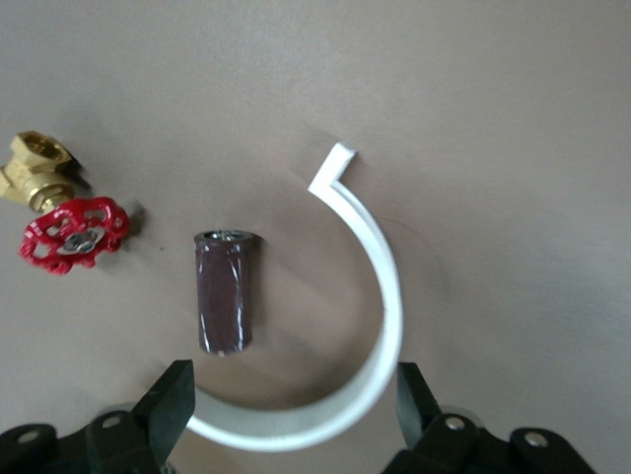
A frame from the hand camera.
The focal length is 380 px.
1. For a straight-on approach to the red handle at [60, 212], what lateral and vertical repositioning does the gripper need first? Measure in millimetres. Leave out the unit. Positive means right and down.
[-112, -74]
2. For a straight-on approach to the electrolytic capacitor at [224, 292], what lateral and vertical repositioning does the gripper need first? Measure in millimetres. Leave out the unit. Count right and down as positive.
[-38, -33]
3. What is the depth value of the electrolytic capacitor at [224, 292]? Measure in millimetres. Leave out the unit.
196
